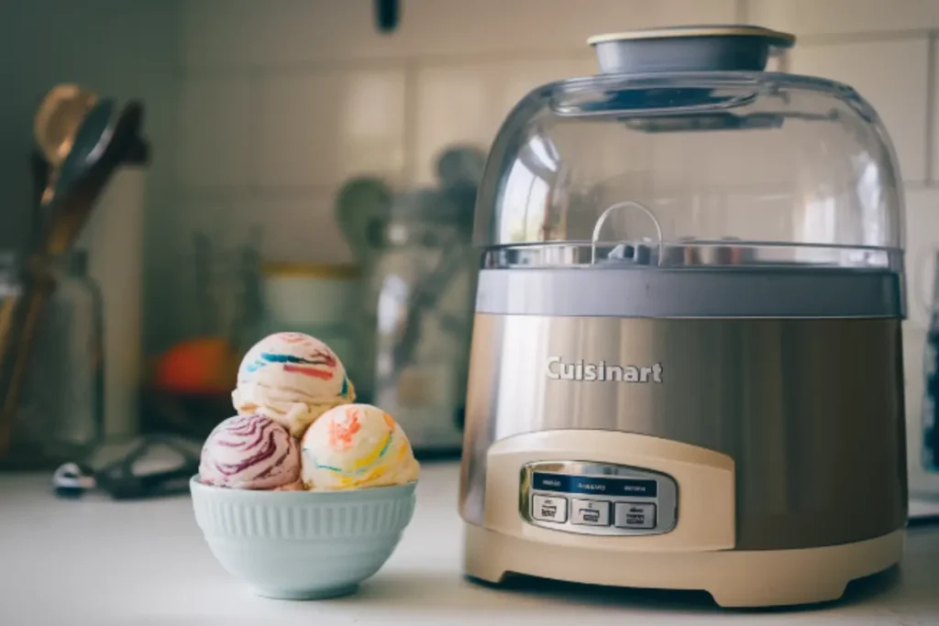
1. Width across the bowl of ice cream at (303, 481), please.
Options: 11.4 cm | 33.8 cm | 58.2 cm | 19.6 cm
11.4 cm
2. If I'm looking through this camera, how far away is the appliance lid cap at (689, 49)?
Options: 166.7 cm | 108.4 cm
108.4 cm
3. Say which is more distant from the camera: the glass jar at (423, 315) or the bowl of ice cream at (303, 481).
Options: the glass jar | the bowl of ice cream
the glass jar
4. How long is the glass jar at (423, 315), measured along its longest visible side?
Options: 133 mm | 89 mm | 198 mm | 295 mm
198 mm
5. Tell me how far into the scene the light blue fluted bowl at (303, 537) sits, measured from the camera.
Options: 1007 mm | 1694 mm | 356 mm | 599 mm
1007 mm
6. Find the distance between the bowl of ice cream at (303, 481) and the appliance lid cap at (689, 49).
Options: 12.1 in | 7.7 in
12.1 in
